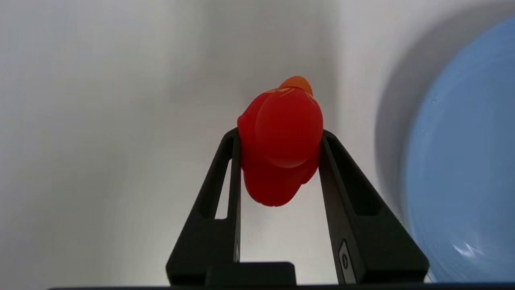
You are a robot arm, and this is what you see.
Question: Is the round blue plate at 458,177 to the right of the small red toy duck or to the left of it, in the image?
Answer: right

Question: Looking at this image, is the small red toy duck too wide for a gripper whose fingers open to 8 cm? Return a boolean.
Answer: false

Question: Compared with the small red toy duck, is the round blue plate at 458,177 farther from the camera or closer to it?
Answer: farther

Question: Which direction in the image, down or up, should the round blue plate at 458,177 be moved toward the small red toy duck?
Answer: up

